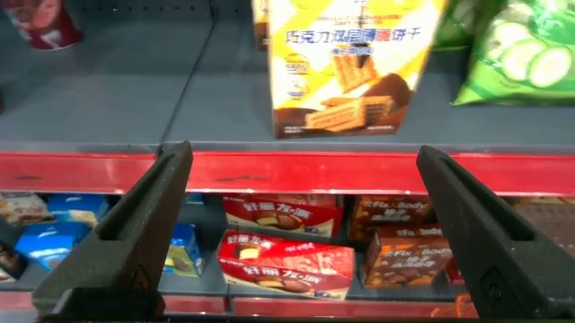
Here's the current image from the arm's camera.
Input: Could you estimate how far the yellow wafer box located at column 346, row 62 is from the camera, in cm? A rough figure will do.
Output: Close to 22 cm.
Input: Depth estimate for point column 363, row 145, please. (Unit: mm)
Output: Maybe 270 mm.
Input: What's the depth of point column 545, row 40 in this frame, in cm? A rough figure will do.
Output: Looks like 28 cm.
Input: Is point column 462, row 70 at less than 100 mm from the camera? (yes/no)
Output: No
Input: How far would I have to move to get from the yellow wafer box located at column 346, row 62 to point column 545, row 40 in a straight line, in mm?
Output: Roughly 215 mm.
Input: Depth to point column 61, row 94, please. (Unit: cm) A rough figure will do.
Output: The camera is 33 cm from point column 61, row 94.
